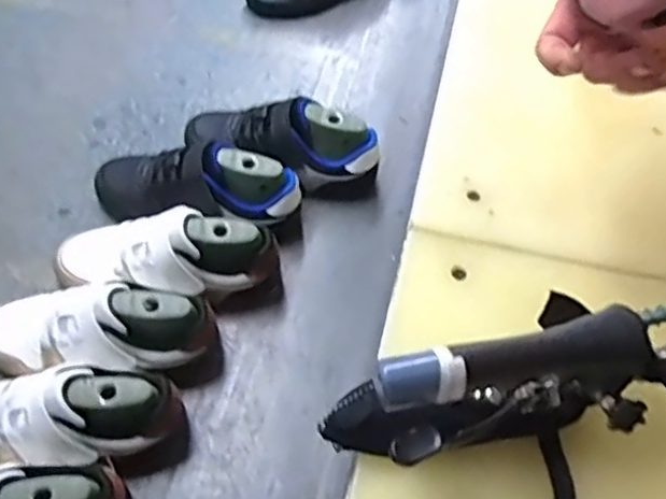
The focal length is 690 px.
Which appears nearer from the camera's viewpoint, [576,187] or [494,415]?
[494,415]

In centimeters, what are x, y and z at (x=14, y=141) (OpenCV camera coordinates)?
(-31.5, -10.7, 67.8)

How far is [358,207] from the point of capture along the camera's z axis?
652 mm

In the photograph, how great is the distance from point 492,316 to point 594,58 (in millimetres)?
202

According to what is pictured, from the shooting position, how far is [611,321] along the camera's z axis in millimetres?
416

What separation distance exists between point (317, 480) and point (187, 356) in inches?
5.26

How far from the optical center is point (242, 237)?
21.59 inches

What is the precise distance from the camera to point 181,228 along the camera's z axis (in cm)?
53.9

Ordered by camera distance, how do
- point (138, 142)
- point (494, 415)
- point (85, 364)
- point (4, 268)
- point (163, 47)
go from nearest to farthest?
point (494, 415), point (85, 364), point (4, 268), point (138, 142), point (163, 47)

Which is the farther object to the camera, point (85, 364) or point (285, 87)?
point (285, 87)

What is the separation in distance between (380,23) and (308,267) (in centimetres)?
34.4

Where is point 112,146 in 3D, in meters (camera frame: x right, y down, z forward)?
(-0.218, -0.102, 0.681)

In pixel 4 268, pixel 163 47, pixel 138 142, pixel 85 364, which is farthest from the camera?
pixel 163 47

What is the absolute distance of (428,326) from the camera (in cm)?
53.0

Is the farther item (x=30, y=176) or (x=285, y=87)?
(x=285, y=87)

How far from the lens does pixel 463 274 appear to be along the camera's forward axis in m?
0.550

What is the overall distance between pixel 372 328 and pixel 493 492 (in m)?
0.173

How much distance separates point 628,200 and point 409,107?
0.240m

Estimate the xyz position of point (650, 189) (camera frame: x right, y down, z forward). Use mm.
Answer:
(273, -51, 603)

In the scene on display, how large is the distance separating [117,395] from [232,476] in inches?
4.37

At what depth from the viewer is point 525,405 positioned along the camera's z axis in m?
0.445

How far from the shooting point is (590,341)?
415 mm

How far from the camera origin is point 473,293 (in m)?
0.546
